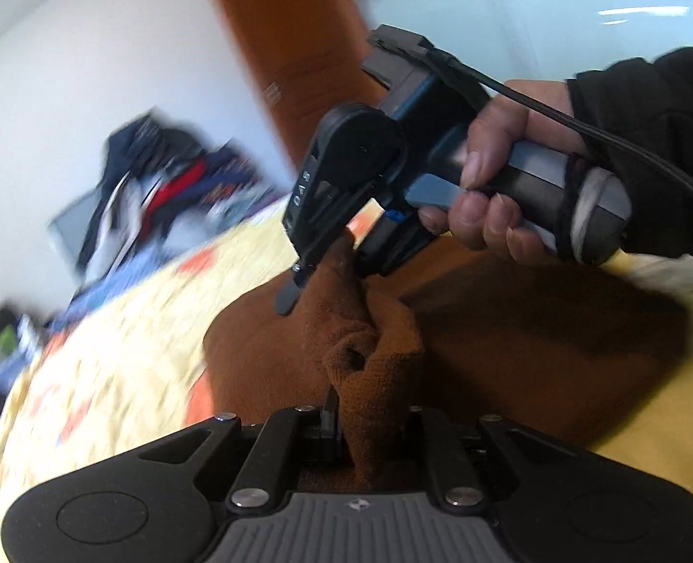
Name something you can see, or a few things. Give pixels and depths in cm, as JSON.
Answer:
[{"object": "brown knit sweater", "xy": [534, 330], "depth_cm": 18.7}, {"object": "brown door", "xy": [286, 67], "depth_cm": 220.4}, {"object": "yellow flowered bedsheet", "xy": [120, 369], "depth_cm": 39.1}]

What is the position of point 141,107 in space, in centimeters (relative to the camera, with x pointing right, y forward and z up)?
(-134.5, 193.2, 115.6)

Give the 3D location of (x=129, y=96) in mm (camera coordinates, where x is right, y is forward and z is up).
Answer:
(-1434, 1871, 1236)

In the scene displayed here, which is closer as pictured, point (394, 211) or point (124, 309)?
point (394, 211)

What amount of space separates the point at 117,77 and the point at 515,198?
104.41 inches

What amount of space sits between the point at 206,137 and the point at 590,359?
2.479 meters

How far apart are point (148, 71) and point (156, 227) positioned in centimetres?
112.8

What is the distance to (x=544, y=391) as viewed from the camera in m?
0.150

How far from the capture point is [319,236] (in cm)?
18.6

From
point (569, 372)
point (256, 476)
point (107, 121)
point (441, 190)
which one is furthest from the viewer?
point (107, 121)

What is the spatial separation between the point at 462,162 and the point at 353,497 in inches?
6.35

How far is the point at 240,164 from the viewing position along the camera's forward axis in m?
2.111

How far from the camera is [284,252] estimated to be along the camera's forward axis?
494 mm

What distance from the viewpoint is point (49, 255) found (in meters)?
1.971

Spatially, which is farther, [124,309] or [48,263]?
[48,263]

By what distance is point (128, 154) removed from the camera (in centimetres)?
171.1

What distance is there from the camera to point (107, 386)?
1.196ft

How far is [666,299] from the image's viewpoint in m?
0.160
